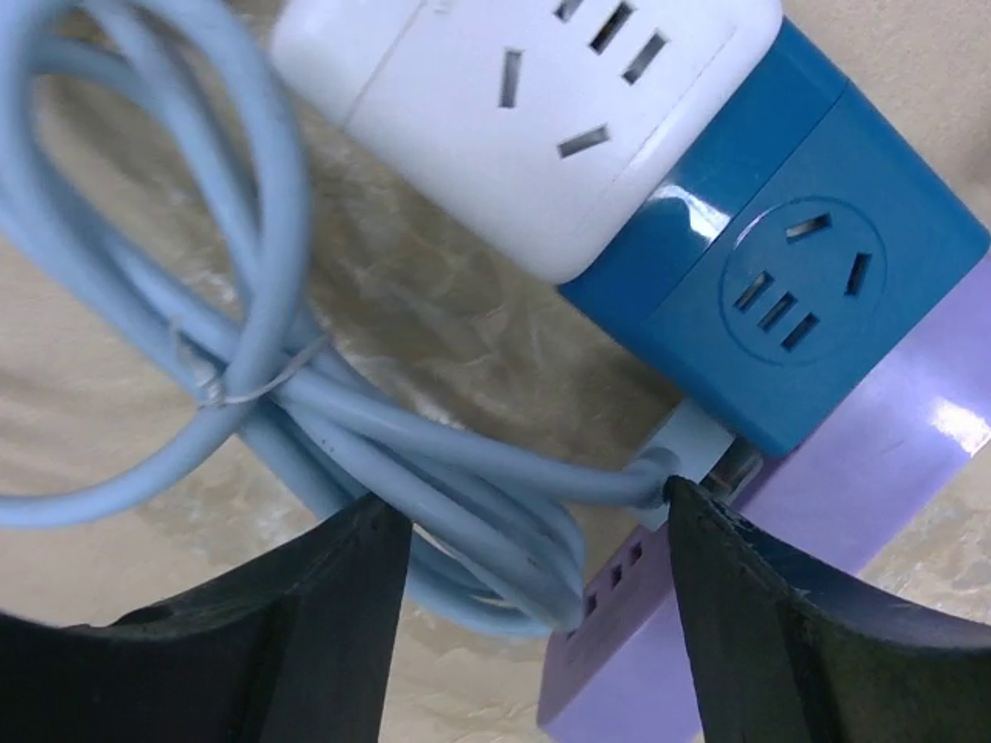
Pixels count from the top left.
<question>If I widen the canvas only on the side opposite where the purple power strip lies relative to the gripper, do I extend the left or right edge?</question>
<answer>left</answer>
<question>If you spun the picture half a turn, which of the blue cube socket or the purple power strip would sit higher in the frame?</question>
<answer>the purple power strip</answer>
